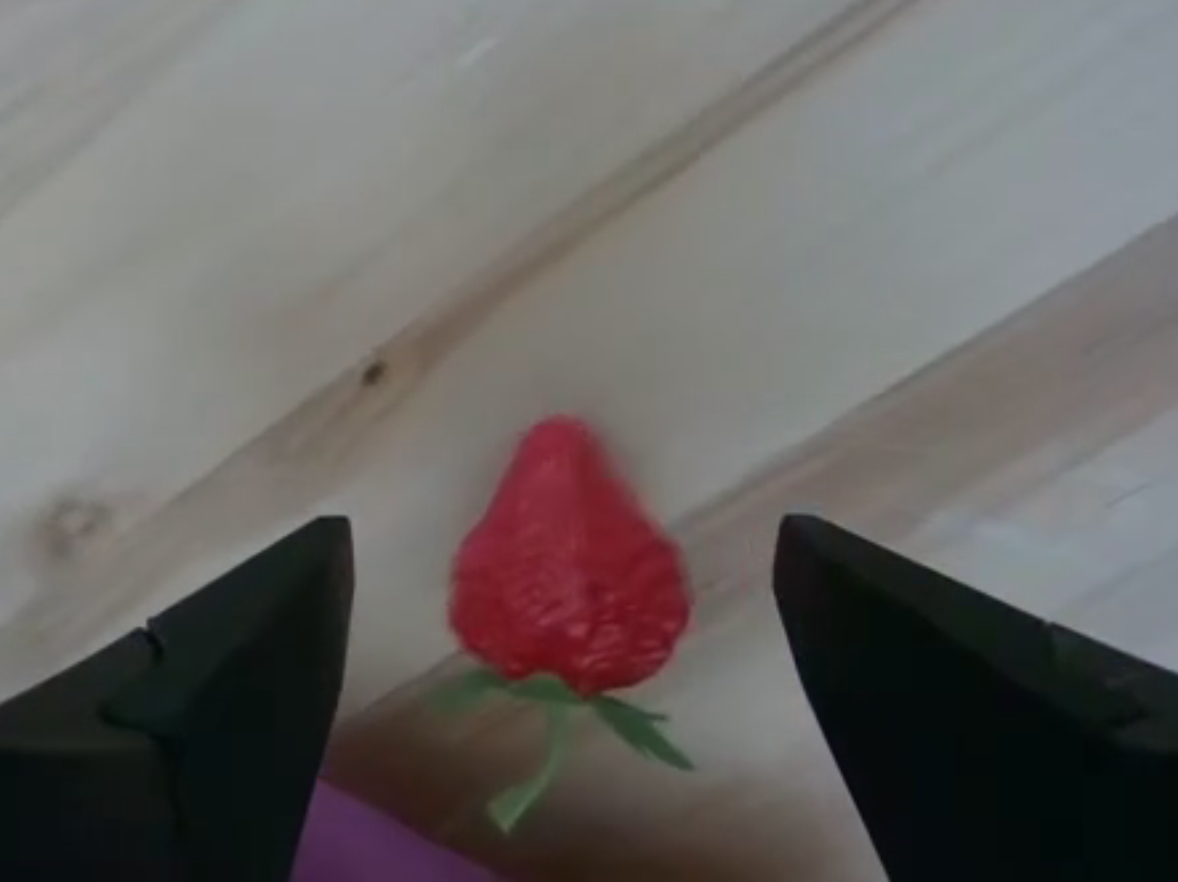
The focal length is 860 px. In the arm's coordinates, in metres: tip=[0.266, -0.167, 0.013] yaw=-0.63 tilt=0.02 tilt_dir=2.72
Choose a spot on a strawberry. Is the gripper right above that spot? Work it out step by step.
Strawberry: pixel (565, 564)
Spot straight below the gripper: (573, 562)
Gap right in the picture ≈ -0.002 m
Gap up in the picture ≈ 0.002 m
Picture right, in the arm's axes = (cos(yaw), sin(yaw)) = (cos(-0.63), sin(-0.63)) = (0.808, -0.589)
Picture up, in the arm's axes = (-sin(yaw), cos(yaw)) = (0.589, 0.808)
Move = gap right × picture right + gap up × picture up = -0.002 × (0.808, -0.589) + 0.002 × (0.589, 0.808) = (0.000, 0.003) m
Target = tip + move = (0.266, -0.167) + (0.000, 0.003) = (0.266, -0.164) m
Distance to move = √(0.000² + 0.003²) = 0.003 m
Lined up (within 0.02 m)? 0.003 < 0.02, so yes
